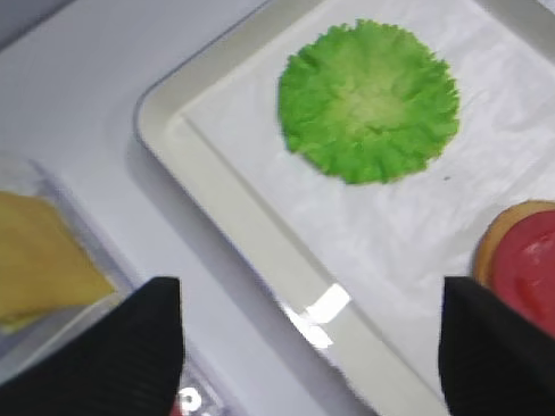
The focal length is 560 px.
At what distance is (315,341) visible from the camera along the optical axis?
308 millimetres

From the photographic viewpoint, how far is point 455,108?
342 millimetres

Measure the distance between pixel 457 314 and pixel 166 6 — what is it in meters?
0.34

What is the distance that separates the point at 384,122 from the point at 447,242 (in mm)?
84

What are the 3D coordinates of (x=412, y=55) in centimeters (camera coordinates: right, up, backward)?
(8.8, 10.0, -35.5)

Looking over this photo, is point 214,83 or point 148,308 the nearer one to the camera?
point 148,308

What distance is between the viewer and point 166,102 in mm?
355

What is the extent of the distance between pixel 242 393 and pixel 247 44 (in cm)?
21.5

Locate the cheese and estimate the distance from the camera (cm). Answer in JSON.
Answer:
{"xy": [14, 255], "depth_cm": 28.6}

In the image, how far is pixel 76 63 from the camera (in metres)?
0.38

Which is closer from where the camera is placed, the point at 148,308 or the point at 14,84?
the point at 148,308

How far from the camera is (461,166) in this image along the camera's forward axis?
13.12 inches

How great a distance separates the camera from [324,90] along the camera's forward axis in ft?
1.17

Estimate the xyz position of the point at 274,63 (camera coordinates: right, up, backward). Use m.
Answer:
(-0.002, 0.096, -0.367)

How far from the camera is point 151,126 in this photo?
351 millimetres

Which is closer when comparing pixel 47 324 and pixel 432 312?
pixel 432 312

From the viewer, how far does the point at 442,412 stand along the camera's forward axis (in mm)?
297

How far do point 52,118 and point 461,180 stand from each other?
26.5cm
